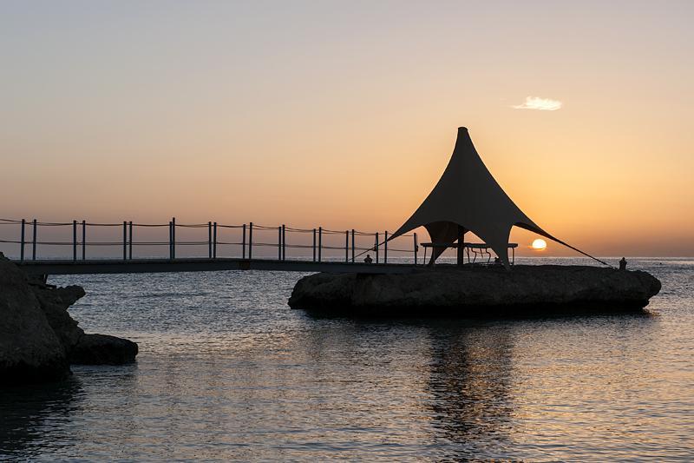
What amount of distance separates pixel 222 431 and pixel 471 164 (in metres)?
27.2

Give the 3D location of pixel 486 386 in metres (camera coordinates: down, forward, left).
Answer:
(3.28, 17.81, -2.94)

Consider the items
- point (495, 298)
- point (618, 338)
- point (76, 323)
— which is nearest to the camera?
point (76, 323)

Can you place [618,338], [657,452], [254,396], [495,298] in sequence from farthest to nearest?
[495,298] > [618,338] > [254,396] > [657,452]

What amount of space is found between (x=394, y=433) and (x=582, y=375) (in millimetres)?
7726

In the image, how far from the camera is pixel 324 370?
20203mm

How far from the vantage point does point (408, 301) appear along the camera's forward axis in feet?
113

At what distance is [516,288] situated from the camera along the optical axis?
35688 millimetres

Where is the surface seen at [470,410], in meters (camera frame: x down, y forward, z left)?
(3.20, 15.13, -2.22)

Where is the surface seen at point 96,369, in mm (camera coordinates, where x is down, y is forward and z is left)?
(3268, 20000, 5930)

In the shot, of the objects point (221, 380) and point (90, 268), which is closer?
point (221, 380)

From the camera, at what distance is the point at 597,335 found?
2848 centimetres

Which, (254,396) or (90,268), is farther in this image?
(90,268)

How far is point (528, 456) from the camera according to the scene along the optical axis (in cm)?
1179

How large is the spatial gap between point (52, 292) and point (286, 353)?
668 centimetres

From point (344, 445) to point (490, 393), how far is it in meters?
5.53

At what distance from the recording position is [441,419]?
47.0ft

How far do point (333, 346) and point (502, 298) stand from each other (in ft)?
39.2

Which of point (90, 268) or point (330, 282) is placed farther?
point (330, 282)

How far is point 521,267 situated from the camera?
3906 centimetres

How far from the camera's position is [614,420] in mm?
14273

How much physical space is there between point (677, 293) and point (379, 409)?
182 ft

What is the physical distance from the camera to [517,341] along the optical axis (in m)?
26.4
